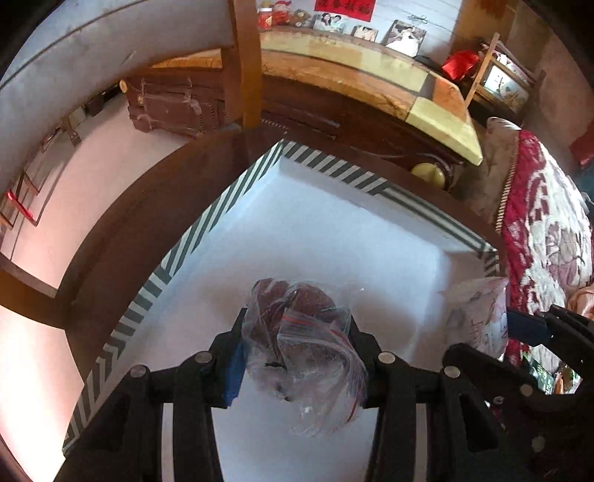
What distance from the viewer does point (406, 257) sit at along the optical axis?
17.0cm

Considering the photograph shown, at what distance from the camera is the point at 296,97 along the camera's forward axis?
42.2 centimetres

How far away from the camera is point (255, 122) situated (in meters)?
0.25

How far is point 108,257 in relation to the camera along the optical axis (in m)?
0.15

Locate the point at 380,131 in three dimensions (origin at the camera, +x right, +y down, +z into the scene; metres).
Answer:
(0.177, -0.255, 0.393)

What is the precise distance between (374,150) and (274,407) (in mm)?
496

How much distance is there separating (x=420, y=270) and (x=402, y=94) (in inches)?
15.61

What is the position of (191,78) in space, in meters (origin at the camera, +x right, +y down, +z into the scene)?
(-0.317, -0.548, 0.491)

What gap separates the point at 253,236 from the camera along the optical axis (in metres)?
0.17

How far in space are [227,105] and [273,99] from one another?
296 millimetres

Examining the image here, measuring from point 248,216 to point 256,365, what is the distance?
0.383 ft

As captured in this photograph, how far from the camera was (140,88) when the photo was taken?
62.0cm

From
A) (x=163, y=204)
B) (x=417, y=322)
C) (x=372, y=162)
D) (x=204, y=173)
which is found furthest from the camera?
(x=372, y=162)

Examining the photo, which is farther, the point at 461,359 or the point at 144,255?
the point at 144,255

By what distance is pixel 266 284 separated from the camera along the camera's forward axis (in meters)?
0.11

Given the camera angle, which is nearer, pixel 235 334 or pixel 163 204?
pixel 235 334

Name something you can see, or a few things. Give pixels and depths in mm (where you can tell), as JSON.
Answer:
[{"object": "strawberry packet", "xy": [479, 315]}, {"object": "wooden chair", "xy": [245, 67], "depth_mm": 176}, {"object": "striped-rim box", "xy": [206, 227], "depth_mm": 147}]

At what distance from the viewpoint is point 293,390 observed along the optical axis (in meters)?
0.08
